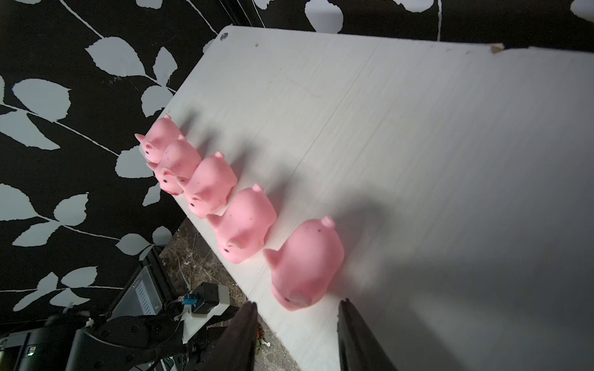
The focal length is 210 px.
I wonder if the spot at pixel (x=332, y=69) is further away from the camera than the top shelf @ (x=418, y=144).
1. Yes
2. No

1

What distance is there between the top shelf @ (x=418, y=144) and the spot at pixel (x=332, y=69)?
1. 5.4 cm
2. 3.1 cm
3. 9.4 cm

3

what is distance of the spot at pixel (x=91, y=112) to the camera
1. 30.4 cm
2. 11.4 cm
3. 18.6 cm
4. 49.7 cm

4

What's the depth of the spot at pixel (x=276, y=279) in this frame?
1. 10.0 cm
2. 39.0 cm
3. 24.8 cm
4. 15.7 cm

1

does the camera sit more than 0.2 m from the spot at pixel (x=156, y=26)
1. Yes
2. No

1

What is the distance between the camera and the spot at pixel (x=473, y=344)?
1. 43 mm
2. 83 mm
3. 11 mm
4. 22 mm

2

